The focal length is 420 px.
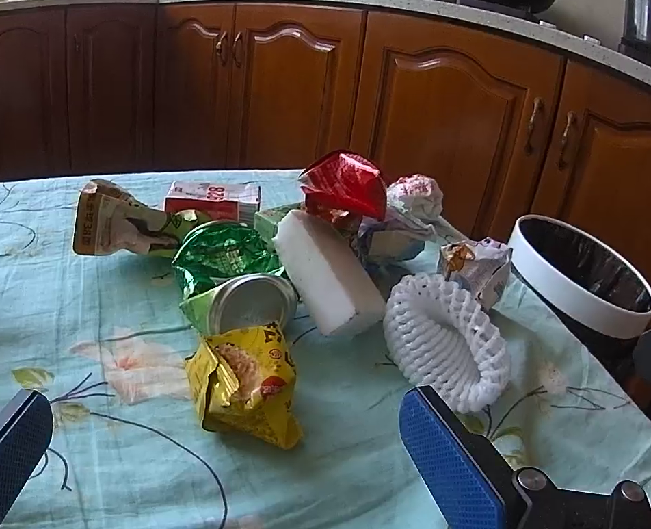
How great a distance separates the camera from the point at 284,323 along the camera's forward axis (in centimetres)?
24.9

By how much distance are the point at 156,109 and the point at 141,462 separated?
5.075 ft

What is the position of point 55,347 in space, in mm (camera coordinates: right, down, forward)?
(-152, 49, 202)

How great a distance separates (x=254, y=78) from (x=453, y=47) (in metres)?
0.588

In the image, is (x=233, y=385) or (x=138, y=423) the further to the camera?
(x=138, y=423)

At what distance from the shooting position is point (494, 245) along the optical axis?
30.8 cm

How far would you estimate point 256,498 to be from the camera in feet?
0.520

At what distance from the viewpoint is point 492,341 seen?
8.35 inches

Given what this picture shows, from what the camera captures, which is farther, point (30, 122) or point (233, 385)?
point (30, 122)

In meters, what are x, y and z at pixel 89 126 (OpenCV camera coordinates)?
(-0.811, -0.500, 1.266)

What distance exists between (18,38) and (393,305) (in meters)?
1.396

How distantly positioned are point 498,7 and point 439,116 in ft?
1.123

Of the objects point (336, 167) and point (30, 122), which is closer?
point (336, 167)

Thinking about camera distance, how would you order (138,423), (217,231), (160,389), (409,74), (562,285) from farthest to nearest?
(409,74) > (562,285) > (217,231) > (160,389) > (138,423)

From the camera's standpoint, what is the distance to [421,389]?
4.34 inches

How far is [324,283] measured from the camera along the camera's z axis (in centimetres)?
23.8

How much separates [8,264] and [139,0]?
1.377 metres

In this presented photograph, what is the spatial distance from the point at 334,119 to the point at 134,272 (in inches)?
31.63

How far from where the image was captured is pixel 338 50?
0.908m

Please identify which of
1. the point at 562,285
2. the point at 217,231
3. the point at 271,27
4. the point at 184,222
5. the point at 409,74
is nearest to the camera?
the point at 217,231

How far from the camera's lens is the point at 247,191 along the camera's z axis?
0.372 meters

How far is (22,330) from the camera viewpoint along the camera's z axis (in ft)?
0.667

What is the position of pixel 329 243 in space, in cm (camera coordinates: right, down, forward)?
(0.3, -1.2, 25.8)
